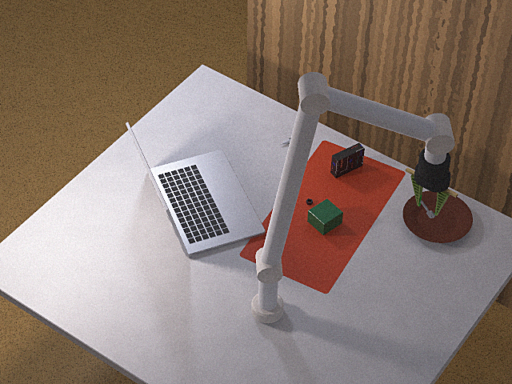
Operator: Say the depth of the plate located at (443, 224). No need to be exact.
Robot: The camera is separated from the plate located at (443, 224) by 3.2 m.
Operator: Checking: how far is the laptop located at (203, 202) from my camera right now? No need to be exact.
Robot: Relative to the camera, the laptop located at (203, 202) sits at a depth of 3.2 m.
Operator: Can you see whether the spot at (218, 246) or the spot at (56, 367) is farther from the camera?
Robot: Of the spot at (218, 246) and the spot at (56, 367), the one sitting further away is the spot at (56, 367).
Operator: What's the distance to the box located at (347, 160) from the camera position? No need to be exact.
Robot: Looking through the camera, the box located at (347, 160) is about 3.3 m away.
